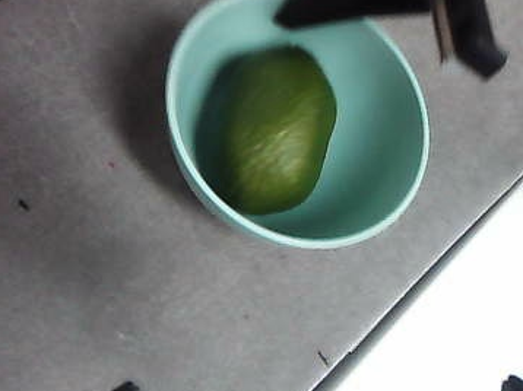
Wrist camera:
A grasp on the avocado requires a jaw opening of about 54 millimeters.
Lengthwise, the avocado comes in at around 79 millimeters.
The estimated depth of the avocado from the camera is 297 millimeters.
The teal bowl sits 325 millimeters from the camera.
